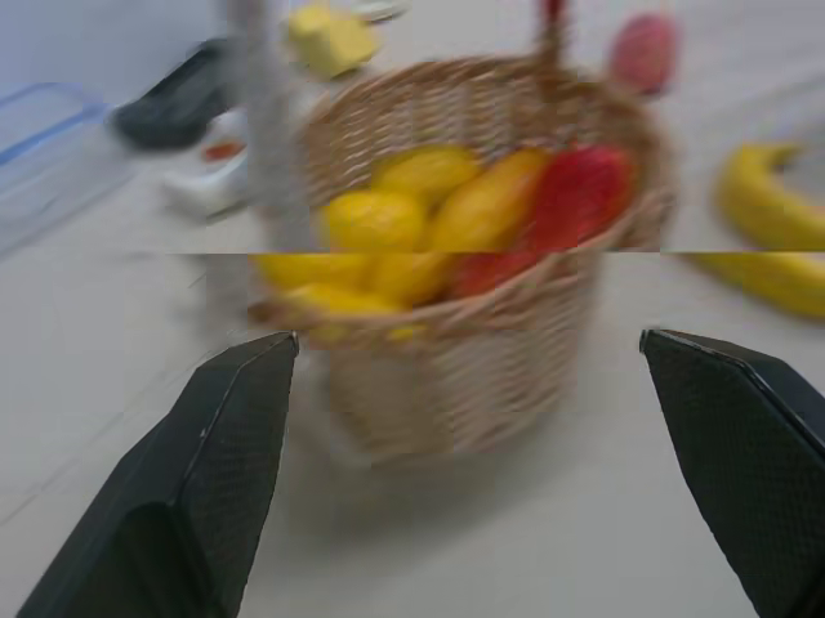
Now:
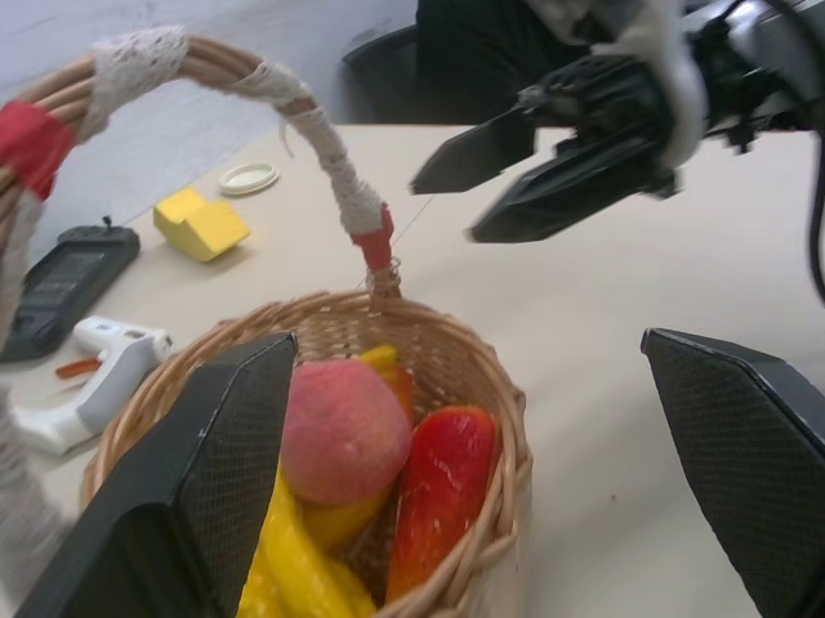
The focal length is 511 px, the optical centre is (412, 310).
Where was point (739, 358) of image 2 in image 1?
on the gripper
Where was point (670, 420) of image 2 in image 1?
on the gripper
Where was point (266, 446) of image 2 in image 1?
on the gripper
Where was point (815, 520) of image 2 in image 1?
on the gripper
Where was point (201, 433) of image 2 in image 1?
on the gripper
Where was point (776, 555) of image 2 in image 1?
on the gripper
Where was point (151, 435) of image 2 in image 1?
on the gripper
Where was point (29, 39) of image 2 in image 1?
out of view
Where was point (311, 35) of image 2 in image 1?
out of view
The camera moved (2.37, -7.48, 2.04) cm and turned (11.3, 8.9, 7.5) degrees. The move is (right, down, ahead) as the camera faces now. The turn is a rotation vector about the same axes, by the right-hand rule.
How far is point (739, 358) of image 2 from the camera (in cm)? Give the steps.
Match in image 1: it moves with the camera, so can't triangulate
Depth by eye ≈ 7.6 cm
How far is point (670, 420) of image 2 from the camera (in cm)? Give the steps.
Match in image 1: it moves with the camera, so can't triangulate
Depth by eye ≈ 9.3 cm
